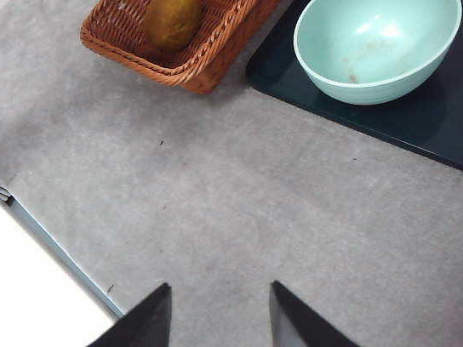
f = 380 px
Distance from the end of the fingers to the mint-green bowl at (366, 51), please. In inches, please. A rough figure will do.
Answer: 12
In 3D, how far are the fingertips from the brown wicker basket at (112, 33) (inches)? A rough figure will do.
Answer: 17
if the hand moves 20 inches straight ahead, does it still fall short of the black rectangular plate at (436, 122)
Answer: No
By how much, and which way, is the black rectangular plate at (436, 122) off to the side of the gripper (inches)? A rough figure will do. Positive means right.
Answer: +7
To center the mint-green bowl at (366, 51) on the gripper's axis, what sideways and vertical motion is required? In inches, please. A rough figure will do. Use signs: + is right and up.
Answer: (+5, +3)
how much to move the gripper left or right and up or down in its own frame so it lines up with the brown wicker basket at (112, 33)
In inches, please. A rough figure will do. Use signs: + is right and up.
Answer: (-5, +4)
